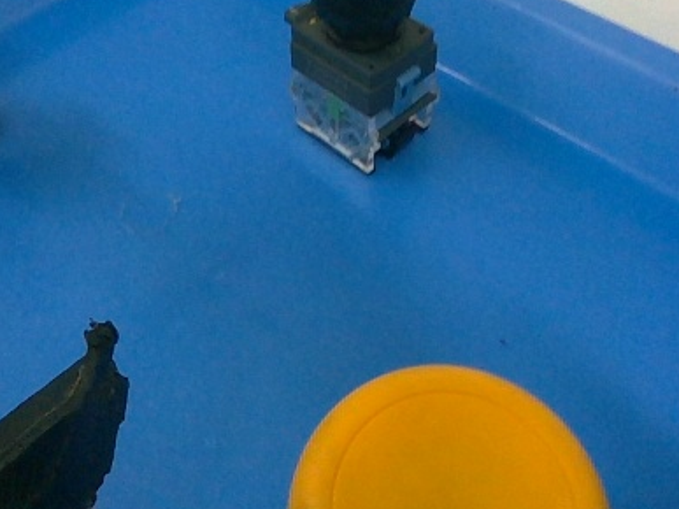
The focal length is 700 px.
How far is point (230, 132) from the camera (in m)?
0.225
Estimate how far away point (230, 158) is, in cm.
21.8
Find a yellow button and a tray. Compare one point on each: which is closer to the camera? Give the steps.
Yellow button: pixel (448, 497), depth ≈ 8.1 cm
Tray: pixel (607, 215), depth ≈ 20.2 cm
Depths: 8.1 < 20.2
Closer to the camera: yellow button
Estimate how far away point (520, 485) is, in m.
0.082
